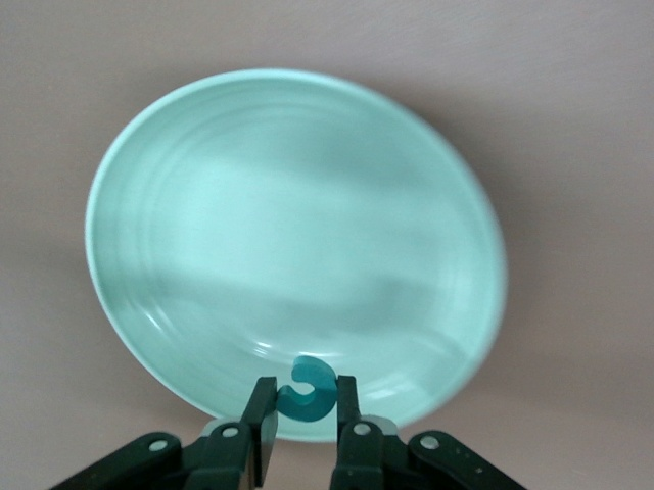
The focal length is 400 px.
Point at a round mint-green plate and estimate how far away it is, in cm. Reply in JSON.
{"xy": [280, 216], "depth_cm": 19.7}
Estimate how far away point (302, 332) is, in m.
0.223
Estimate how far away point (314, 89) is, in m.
0.158
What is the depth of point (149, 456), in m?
0.103
